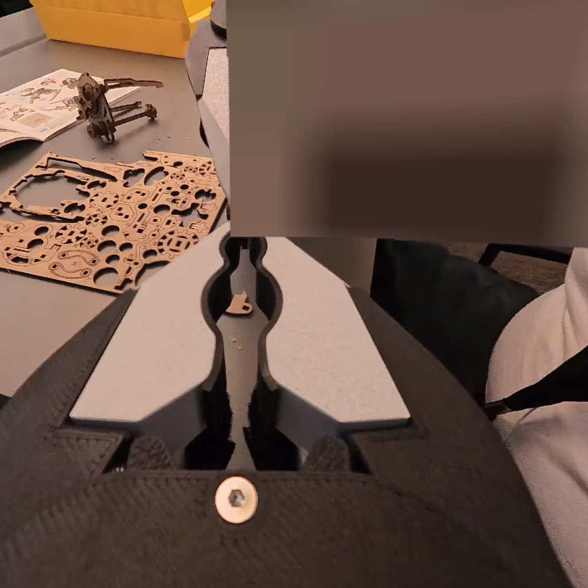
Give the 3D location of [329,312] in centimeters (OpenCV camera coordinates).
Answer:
(0.8, 0.4, 9.1)

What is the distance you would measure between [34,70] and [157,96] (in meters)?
0.21

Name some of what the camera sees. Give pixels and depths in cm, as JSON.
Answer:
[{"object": "dark part-built model", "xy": [104, 110], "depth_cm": 30.3}, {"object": "yellow bin", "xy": [118, 5], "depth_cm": 42.6}, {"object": "punched-out plywood sheet", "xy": [99, 220], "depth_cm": 25.0}]

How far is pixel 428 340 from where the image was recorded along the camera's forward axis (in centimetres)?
38.4

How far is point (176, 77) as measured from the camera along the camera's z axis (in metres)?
0.43

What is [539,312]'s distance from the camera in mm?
315

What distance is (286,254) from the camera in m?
0.11

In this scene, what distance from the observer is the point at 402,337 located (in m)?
0.09

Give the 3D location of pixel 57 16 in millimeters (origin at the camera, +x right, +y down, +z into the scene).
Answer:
(-367, -433, 459)

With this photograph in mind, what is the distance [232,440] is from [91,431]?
0.12 metres

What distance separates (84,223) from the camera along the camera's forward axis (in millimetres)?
246

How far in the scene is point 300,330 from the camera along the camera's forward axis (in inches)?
3.35

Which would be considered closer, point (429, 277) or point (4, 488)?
point (4, 488)

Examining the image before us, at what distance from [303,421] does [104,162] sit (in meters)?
0.33

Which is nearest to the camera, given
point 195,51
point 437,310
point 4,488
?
point 4,488

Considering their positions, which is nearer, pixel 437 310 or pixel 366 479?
pixel 366 479

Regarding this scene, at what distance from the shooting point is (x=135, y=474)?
54 millimetres

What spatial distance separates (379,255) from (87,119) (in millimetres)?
348
